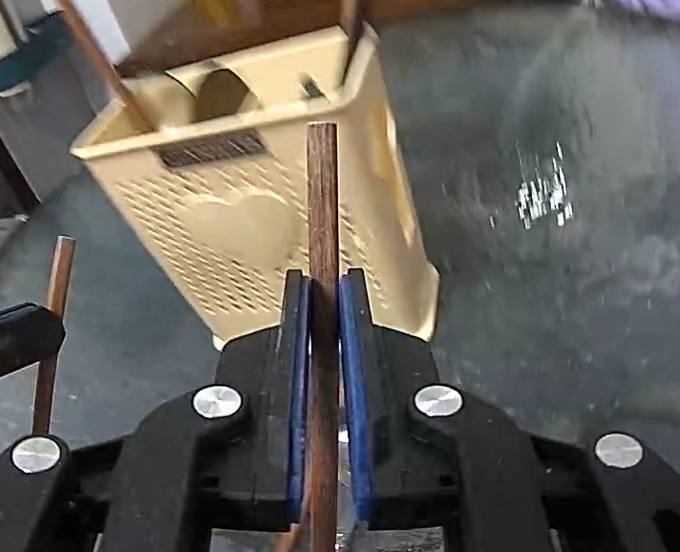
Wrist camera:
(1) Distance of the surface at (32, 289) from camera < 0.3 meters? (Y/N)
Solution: N
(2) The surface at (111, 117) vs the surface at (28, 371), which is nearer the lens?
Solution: the surface at (111, 117)
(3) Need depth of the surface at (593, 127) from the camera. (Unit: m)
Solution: 0.402 meters
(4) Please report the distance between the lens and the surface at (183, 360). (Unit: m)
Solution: 0.369 meters
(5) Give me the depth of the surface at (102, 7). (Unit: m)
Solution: 0.930 meters
